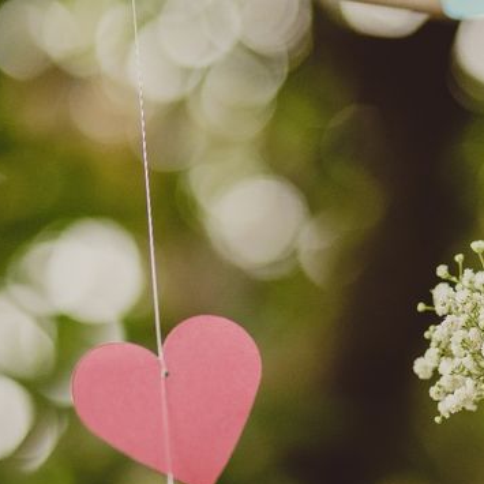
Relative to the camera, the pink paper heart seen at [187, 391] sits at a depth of 461 millimeters.
